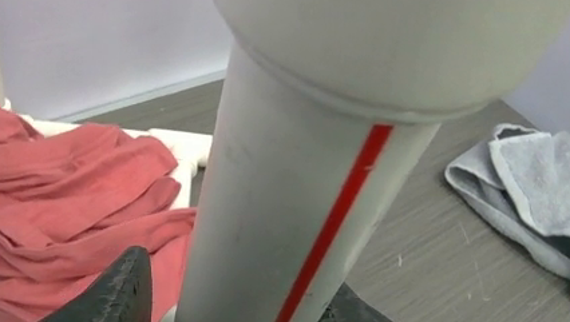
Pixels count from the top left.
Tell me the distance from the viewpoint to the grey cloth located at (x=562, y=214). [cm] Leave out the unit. 62.0
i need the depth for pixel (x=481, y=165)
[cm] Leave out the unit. 66.3
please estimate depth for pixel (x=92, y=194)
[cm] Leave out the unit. 47.0
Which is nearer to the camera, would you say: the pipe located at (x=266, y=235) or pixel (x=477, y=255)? pipe located at (x=266, y=235)
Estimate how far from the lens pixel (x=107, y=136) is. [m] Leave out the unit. 0.499
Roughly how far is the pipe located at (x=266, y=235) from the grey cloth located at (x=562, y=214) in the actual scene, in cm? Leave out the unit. 61.5
